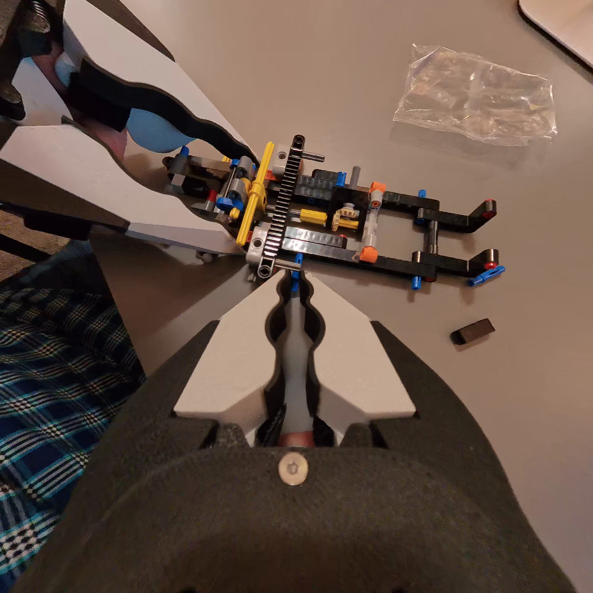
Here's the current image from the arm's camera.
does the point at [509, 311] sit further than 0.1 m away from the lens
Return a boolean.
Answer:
true
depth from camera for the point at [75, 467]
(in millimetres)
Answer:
113 mm
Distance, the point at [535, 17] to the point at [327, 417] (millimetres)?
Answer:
359 mm
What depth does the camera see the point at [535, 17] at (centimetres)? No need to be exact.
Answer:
21 cm
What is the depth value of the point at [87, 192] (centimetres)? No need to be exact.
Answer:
10 cm
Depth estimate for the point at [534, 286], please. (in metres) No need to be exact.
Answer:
0.16 m
